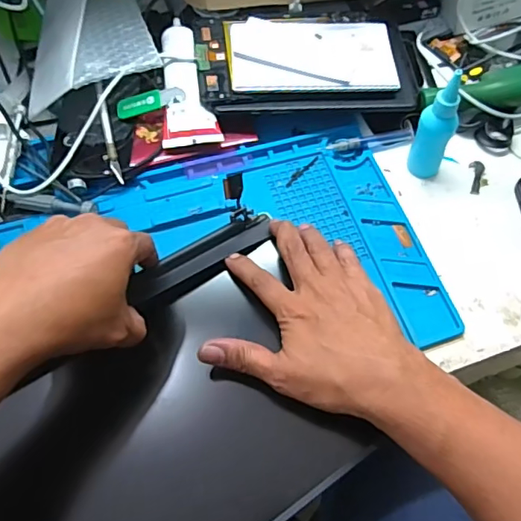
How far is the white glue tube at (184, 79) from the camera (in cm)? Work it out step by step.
Opposite edges: (175, 18), (194, 145)
Actual size: about 13.3 cm
Size in pixels = sqrt((194 - 175)^2 + (145 - 18)^2) = 128 px
Focal length: about 510 px
Depth = focal length * actual size / size in pixels = 510 * 13.3 / 128 = 53.0 cm
